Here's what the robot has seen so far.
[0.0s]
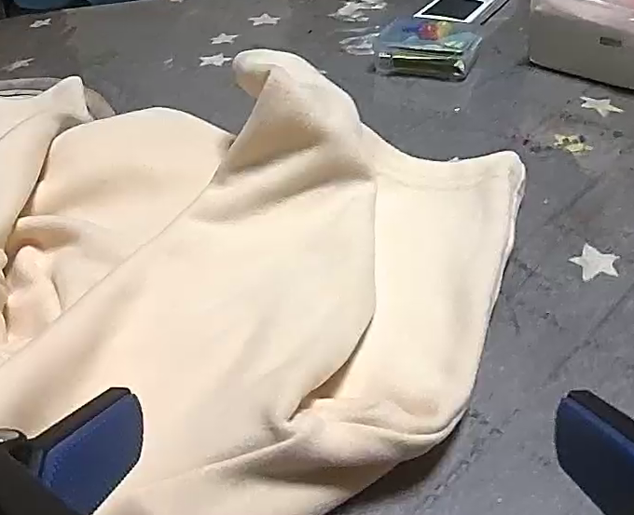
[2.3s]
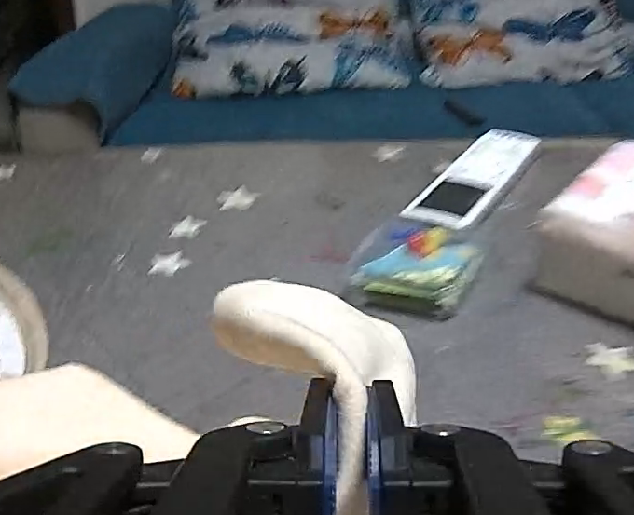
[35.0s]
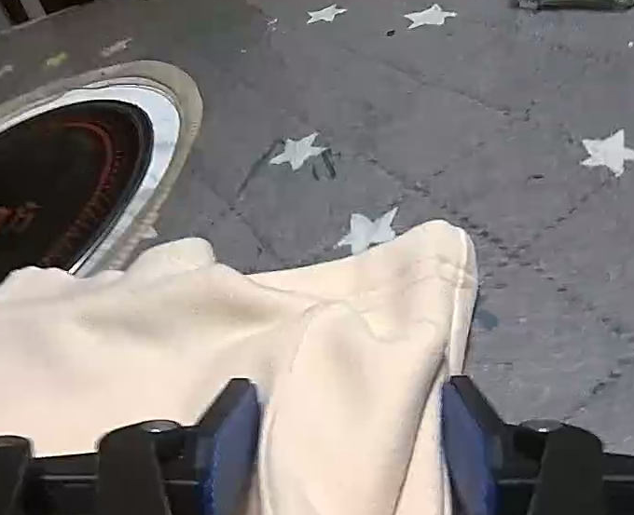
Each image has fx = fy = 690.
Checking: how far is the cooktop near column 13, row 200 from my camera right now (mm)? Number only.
366
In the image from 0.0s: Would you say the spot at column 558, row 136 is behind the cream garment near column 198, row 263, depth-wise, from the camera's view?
yes
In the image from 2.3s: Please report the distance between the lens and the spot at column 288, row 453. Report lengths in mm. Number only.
103
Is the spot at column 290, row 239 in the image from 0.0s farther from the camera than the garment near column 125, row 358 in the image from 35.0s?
yes
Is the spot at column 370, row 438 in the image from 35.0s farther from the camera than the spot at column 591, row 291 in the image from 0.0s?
no
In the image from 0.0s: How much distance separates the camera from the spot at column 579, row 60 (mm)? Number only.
422
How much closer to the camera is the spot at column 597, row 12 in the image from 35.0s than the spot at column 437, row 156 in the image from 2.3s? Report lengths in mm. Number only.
257
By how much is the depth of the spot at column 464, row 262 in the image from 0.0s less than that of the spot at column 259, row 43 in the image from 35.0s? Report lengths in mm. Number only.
125
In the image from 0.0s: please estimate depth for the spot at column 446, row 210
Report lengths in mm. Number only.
293
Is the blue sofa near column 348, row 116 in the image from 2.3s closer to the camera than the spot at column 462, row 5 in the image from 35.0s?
no
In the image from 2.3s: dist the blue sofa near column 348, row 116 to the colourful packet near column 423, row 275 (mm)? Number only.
1213
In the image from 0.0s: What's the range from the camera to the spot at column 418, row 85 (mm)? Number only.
428
